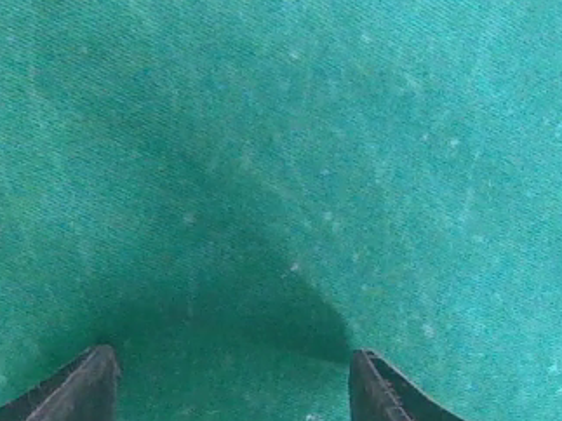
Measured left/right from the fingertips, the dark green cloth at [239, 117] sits 0.2 cm to the right.
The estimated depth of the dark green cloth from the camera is 14.4 cm.
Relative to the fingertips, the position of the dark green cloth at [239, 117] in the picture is higher.
